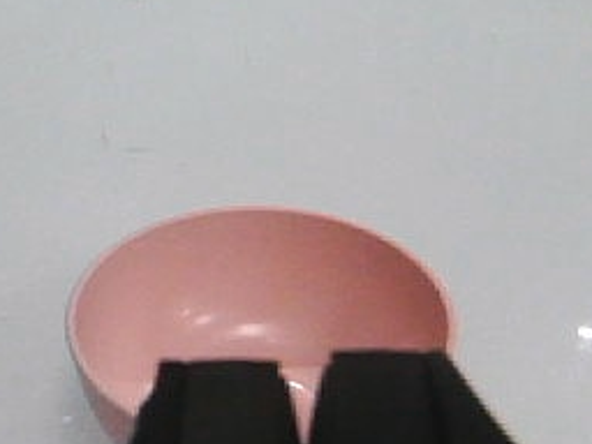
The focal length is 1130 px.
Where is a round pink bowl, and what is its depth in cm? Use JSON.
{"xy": [280, 285], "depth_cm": 45.4}
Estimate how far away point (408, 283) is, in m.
0.418
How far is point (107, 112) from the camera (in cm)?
65.0
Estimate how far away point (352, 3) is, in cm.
80.8
